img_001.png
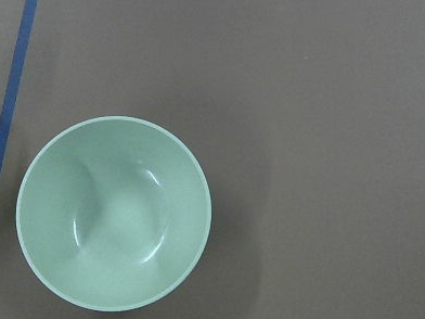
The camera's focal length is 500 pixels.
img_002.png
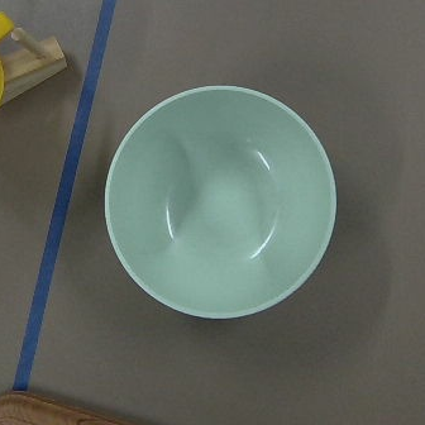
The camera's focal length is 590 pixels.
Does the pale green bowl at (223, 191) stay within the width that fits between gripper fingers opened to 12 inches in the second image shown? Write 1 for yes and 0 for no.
1
